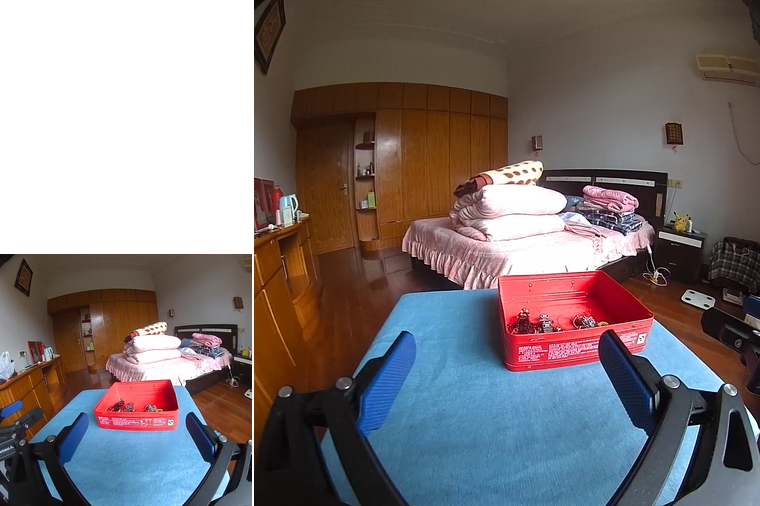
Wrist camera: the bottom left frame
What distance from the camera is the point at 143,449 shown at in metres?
0.255

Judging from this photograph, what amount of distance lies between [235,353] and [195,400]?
148.5 centimetres

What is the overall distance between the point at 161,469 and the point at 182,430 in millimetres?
135

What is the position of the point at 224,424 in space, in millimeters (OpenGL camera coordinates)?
(902, -417, -760)

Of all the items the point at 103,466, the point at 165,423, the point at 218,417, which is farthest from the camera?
the point at 218,417

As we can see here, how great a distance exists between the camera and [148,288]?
3241 millimetres

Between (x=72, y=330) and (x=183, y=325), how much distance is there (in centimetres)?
343.4

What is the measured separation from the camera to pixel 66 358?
366.0 centimetres

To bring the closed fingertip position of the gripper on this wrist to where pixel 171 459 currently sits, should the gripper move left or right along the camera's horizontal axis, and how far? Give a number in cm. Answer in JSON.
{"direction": "right", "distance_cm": 8.4}

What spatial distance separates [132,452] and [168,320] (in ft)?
12.718

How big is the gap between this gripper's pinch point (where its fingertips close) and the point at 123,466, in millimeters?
179

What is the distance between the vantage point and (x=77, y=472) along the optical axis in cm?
20.0

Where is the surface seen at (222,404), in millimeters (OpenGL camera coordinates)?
(1115, -291, -1033)

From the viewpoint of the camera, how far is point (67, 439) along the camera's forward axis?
7.2 centimetres

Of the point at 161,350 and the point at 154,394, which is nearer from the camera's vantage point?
the point at 154,394

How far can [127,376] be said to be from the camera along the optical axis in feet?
4.671

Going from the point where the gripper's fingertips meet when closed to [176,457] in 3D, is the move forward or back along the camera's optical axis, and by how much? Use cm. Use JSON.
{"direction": "forward", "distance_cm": 8.1}

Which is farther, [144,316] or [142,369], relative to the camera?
[144,316]

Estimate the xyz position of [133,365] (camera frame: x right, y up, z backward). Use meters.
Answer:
(0.079, 0.165, -1.334)

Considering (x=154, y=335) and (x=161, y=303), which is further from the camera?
(x=161, y=303)

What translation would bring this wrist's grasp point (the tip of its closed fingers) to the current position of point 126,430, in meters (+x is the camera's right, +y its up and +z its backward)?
(-0.015, -0.111, -0.203)

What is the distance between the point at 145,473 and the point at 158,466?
0.033m

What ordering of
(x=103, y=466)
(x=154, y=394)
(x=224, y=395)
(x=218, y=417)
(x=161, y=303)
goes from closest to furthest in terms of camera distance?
1. (x=103, y=466)
2. (x=154, y=394)
3. (x=218, y=417)
4. (x=224, y=395)
5. (x=161, y=303)

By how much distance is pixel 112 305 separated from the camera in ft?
10.280

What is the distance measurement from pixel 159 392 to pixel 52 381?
1.967 m

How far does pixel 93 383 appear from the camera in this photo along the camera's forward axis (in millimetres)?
2490

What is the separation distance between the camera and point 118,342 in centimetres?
355.6
